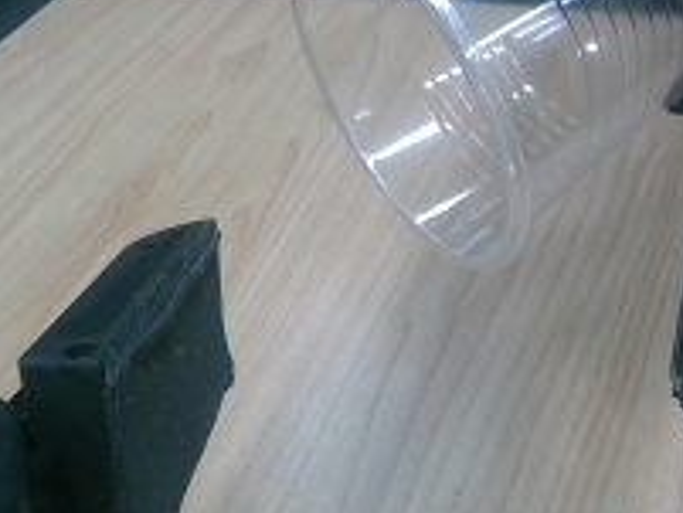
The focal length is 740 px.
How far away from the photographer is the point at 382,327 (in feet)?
0.90

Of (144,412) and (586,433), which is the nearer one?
(144,412)

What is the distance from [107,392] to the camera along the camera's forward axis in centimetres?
6.9

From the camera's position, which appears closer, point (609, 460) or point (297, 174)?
point (609, 460)

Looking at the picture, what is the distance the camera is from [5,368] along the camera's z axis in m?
0.30

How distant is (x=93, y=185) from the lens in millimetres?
369

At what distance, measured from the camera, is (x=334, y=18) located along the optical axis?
0.15m

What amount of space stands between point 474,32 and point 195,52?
1.181ft

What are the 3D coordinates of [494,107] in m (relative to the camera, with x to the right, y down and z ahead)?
(0.023, -0.022, 0.109)

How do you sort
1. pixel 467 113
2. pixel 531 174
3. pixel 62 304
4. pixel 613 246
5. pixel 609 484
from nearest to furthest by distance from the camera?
1. pixel 531 174
2. pixel 467 113
3. pixel 609 484
4. pixel 613 246
5. pixel 62 304

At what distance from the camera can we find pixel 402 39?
0.15m

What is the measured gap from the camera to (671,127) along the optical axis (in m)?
0.32

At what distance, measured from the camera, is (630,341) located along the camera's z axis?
249 millimetres

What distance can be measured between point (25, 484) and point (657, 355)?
225mm

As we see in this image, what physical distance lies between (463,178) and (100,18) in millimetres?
407

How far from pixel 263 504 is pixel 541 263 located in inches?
5.29

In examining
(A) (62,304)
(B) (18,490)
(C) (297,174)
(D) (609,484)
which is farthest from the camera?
(C) (297,174)

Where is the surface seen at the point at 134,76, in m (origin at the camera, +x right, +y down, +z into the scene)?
(-0.119, -0.104, 0.433)

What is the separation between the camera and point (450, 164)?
0.16 metres

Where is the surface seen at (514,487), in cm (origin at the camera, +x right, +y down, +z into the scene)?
(5.3, 7.0, 22.2)

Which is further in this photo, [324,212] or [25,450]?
[324,212]

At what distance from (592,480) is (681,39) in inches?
5.45

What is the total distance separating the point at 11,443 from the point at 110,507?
0.038 feet
